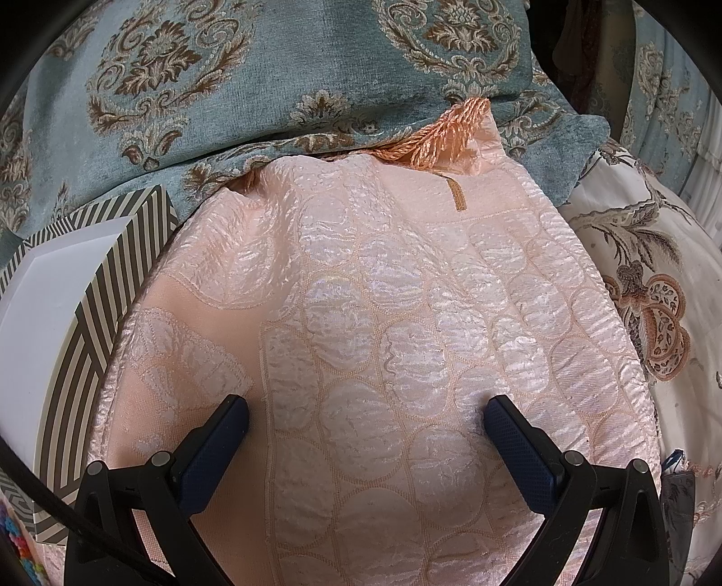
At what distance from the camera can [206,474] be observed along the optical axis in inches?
2.66

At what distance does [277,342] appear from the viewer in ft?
0.376

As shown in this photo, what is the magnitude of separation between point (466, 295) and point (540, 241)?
8.0cm

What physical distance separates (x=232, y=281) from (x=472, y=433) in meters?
0.136

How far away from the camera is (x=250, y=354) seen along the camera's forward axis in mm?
114

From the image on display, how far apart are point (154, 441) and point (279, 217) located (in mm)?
135

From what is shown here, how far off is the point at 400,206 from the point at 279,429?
0.455 ft

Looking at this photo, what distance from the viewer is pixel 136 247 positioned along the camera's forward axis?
0.118 metres

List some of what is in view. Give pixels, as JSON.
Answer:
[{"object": "floral pillow", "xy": [654, 293]}]

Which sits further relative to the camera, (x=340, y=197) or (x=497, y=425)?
(x=340, y=197)

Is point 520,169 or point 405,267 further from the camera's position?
point 520,169

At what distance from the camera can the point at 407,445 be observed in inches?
3.67

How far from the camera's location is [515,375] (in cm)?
10.9

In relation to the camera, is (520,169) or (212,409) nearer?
(212,409)

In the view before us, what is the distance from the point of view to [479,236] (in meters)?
0.158

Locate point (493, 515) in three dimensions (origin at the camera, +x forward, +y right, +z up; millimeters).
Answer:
(76, 48, -73)

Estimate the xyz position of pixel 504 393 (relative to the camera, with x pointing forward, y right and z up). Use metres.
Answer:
(0.105, 0.060, -0.031)

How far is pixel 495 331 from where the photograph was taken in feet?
0.400
